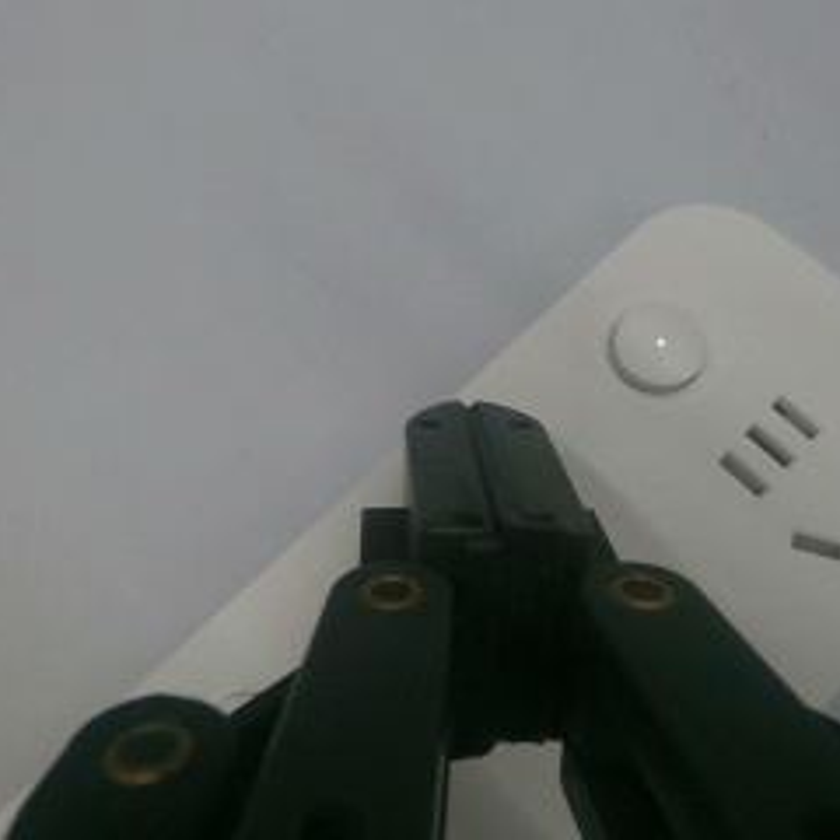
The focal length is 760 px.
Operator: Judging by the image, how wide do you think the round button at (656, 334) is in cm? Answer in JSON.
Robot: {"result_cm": 1.4}
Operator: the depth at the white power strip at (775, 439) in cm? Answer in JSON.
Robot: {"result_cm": 11.4}
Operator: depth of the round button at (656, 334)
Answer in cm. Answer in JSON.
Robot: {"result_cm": 11.8}
